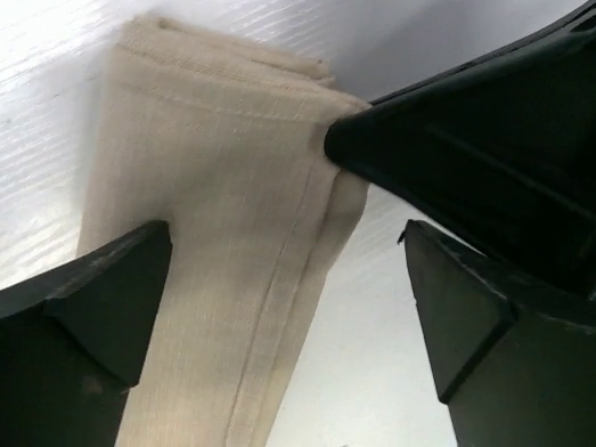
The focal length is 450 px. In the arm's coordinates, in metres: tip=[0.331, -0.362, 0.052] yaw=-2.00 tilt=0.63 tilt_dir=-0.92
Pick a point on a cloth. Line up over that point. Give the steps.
Cloth: pixel (221, 242)
Going straight down, the gripper lands at: (276, 213)
Offset right in the image ≈ -0.019 m
Offset up in the image ≈ -0.011 m
Image right, in the arm's axes = (cos(yaw), sin(yaw)) = (cos(-2.00), sin(-2.00)) = (-0.416, -0.909)
Image up, in the arm's axes = (-sin(yaw), cos(yaw)) = (0.909, -0.416)
Move = offset right × image right + offset up × image up = -0.019 × (-0.416, -0.909) + (-0.011) × (0.909, -0.416) = (-0.002, 0.022) m
Goal = tip + move = (0.331, -0.362) + (-0.002, 0.022) = (0.329, -0.340) m
Distance to move = √((-0.002)² + 0.022²) = 0.022 m
Lined up already (within 0.02 m)? 0.022 ≥ 0.02, so no
